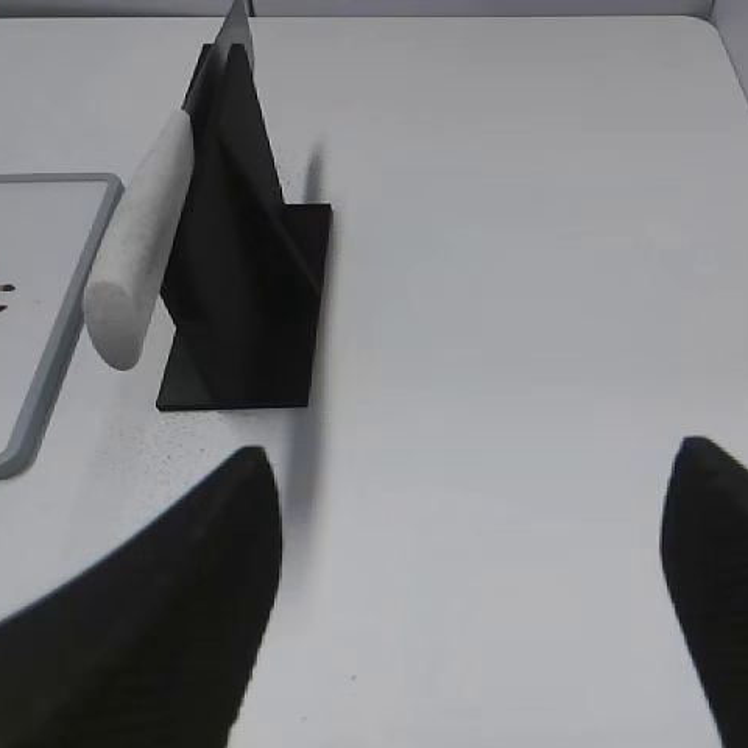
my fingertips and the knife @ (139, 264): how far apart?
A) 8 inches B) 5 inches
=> A
